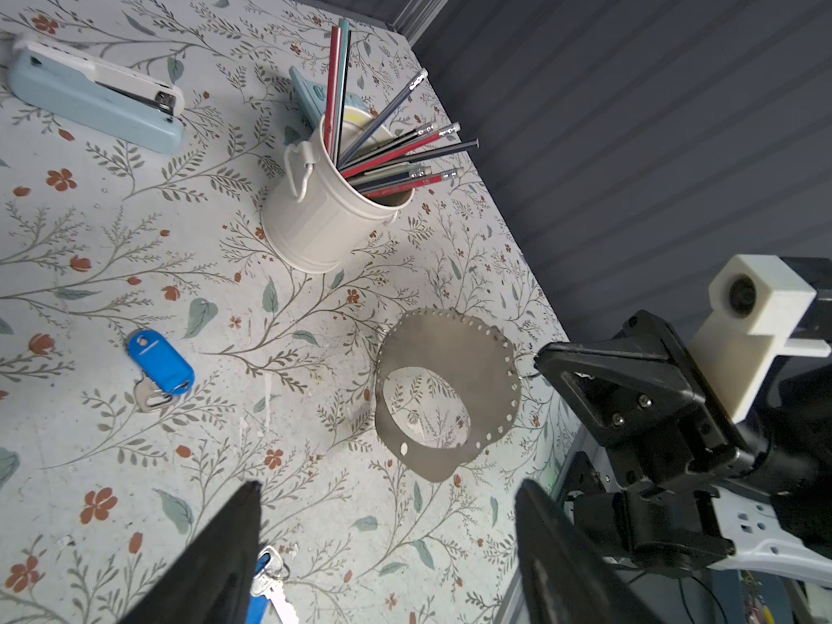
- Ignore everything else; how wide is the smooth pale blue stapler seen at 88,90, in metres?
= 0.049
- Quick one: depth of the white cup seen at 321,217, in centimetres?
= 30.6
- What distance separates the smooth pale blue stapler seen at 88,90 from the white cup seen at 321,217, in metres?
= 0.181
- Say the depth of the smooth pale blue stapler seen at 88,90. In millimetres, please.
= 269
